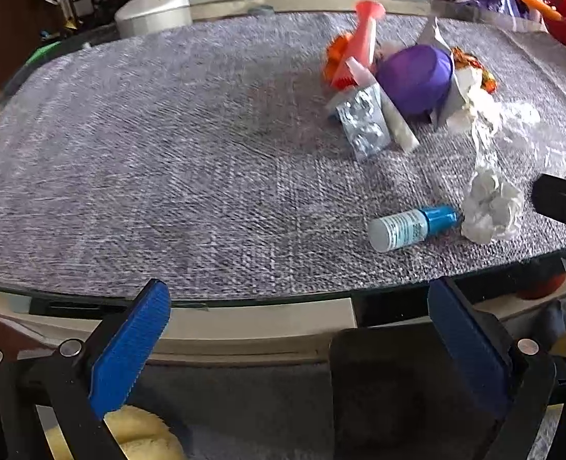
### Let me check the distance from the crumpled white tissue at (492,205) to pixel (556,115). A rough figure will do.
Approx. 9 inches

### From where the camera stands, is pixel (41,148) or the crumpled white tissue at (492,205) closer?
The crumpled white tissue at (492,205)

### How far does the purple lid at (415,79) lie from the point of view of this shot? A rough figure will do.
Approx. 8 inches

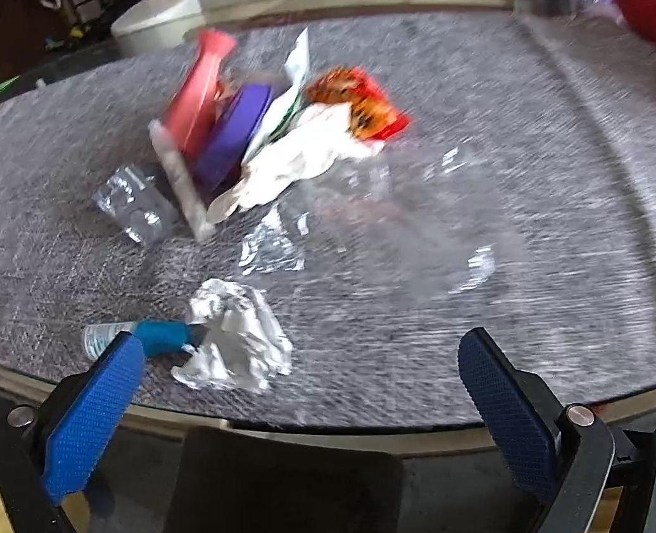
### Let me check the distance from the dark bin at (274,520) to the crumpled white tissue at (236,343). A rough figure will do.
Approx. 7 inches

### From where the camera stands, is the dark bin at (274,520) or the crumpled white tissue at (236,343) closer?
The crumpled white tissue

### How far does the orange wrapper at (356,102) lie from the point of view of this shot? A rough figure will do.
Approx. 9 inches

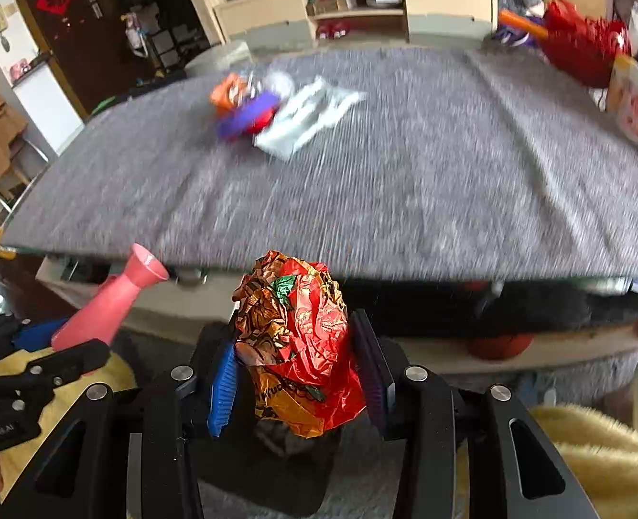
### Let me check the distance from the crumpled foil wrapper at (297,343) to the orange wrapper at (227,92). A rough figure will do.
Approx. 12 inches

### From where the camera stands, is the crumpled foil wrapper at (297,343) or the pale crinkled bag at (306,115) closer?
The crumpled foil wrapper

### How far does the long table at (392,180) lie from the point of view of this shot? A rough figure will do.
Approx. 8 inches

